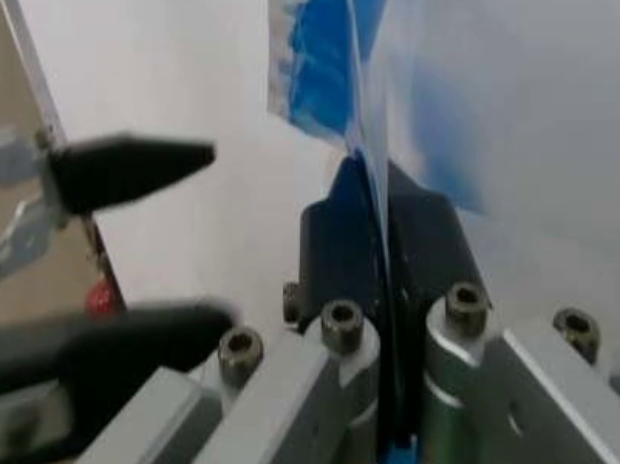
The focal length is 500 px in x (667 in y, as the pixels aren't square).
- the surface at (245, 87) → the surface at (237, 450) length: 43.0 cm.
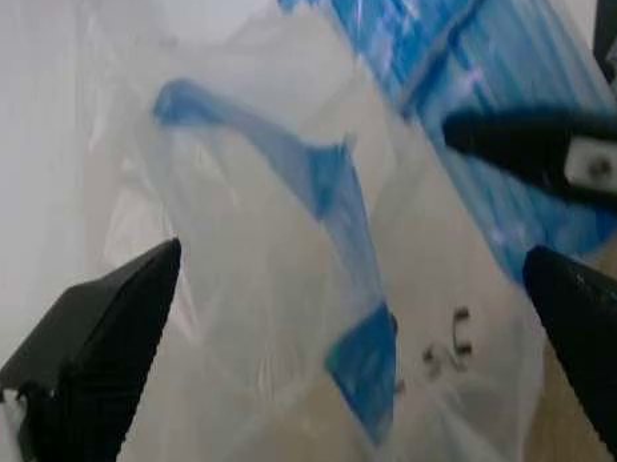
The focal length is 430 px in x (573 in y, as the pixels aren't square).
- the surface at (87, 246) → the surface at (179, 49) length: 11.0 cm.
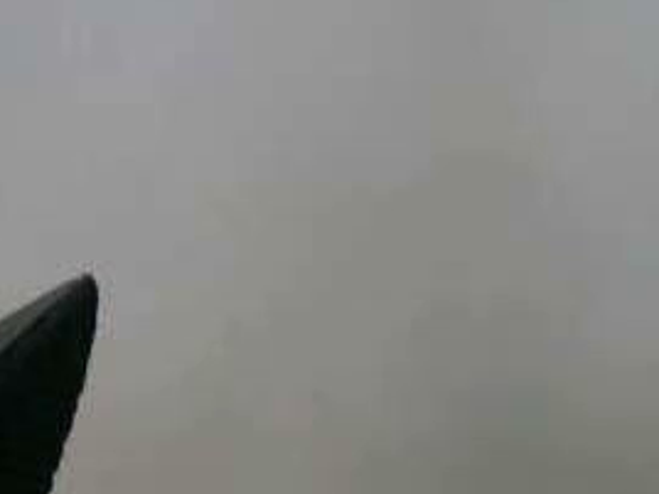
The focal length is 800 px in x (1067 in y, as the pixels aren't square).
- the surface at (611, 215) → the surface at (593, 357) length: 7.0 cm.
